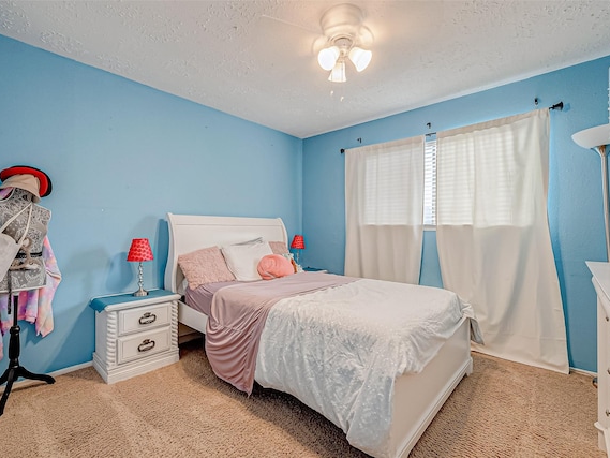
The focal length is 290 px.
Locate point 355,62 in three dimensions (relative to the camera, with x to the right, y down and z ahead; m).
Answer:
(0.35, -1.17, 2.08)

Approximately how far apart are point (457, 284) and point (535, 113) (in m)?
1.71

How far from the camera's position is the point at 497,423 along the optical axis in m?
1.85

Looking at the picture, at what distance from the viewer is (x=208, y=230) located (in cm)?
317

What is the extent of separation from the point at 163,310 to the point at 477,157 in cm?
330

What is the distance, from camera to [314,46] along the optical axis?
218 centimetres

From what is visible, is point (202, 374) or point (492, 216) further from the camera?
point (492, 216)

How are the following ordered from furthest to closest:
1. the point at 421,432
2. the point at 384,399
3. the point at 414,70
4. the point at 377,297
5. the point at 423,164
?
the point at 423,164, the point at 414,70, the point at 377,297, the point at 421,432, the point at 384,399

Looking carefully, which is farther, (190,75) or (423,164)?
(423,164)

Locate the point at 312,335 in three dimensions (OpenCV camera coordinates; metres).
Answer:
(0.04, 0.63, 1.74)

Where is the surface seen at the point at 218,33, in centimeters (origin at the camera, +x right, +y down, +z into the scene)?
(-62, -138, 207)

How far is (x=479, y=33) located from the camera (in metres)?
2.10

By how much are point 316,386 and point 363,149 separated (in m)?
2.94

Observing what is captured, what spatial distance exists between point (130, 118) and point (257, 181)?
5.21ft

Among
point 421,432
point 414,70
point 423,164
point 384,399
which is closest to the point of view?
point 384,399

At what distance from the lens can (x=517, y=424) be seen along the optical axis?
6.03 feet

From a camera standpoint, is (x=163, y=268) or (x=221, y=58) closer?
(x=221, y=58)

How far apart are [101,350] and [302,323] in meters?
1.82

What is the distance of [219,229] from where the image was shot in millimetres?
3277

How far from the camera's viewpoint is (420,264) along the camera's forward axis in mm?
3333

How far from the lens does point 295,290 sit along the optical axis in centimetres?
240

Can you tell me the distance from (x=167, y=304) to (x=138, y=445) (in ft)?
3.81

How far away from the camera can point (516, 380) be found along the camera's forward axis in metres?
2.37
